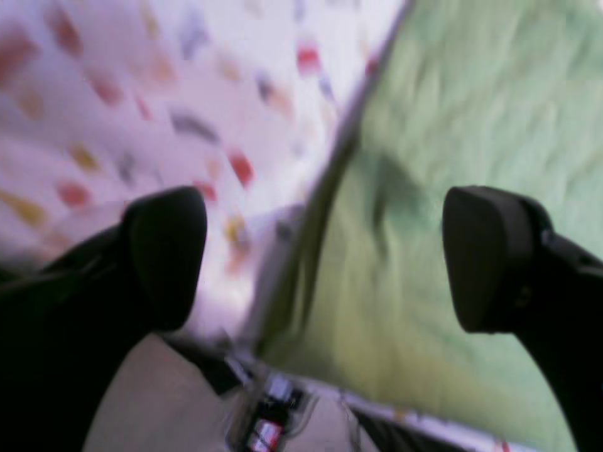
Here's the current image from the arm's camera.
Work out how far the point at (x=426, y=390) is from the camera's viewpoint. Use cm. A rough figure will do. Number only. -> 19
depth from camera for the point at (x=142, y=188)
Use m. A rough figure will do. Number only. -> 0.14
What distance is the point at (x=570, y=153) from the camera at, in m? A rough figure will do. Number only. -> 0.21
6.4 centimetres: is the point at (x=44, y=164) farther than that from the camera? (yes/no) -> Yes.
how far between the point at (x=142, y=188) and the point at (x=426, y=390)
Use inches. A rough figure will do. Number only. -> 7
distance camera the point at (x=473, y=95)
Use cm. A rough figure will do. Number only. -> 18
